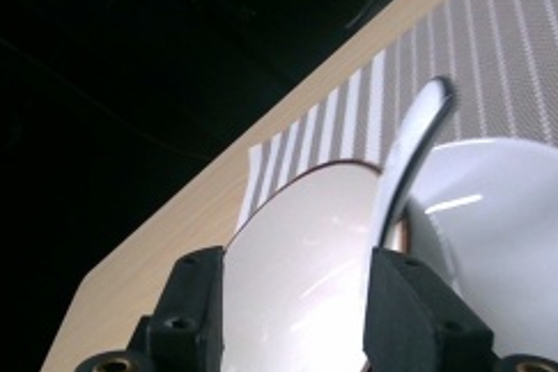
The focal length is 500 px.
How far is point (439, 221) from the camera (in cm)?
21.5
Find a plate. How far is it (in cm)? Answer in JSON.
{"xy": [547, 249], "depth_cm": 16.4}
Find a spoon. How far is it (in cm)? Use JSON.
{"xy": [432, 106], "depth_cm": 11.0}
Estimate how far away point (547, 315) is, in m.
0.155
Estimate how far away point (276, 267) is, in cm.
21.1
